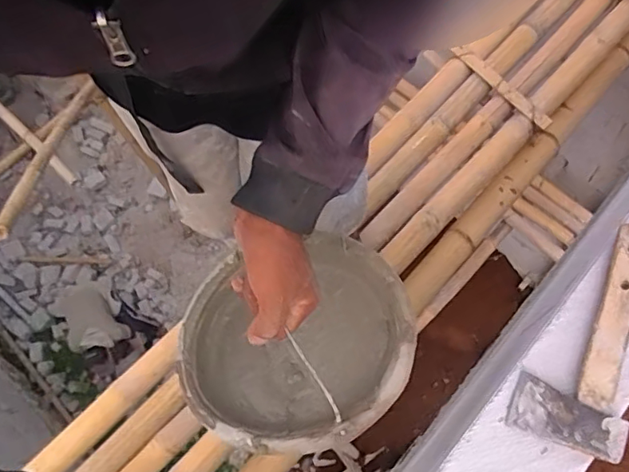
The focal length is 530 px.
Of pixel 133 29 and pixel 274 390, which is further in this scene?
pixel 274 390

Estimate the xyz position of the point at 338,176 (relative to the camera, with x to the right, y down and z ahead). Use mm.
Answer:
(19, -46, 400)

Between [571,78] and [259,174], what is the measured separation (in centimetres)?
133.3

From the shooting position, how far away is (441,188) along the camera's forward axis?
1.269 m

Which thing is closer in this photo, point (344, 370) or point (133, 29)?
point (133, 29)

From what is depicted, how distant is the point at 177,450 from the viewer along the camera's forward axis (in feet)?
3.754

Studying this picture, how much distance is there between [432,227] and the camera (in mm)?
1241

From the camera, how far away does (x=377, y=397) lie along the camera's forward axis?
1.841ft

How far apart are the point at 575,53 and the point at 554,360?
4.046 feet

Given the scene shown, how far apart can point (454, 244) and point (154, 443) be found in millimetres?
824

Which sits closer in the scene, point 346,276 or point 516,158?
point 346,276

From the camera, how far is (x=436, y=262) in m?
1.333

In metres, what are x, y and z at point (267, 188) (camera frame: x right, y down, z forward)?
(-0.035, -0.036, 0.406)

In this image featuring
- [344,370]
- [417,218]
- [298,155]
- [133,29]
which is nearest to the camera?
[133,29]

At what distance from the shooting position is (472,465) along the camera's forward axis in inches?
18.17

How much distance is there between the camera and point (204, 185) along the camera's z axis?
0.741 m

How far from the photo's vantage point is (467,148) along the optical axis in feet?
4.304

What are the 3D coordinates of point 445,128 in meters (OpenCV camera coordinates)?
(0.341, -0.277, 1.336)

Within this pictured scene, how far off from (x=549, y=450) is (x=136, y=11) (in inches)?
18.19

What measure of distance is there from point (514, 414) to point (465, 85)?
1102mm

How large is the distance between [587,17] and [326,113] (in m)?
1.430

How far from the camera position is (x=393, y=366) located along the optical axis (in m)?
0.573

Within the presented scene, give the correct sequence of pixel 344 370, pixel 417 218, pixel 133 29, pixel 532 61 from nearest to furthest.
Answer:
1. pixel 133 29
2. pixel 344 370
3. pixel 417 218
4. pixel 532 61
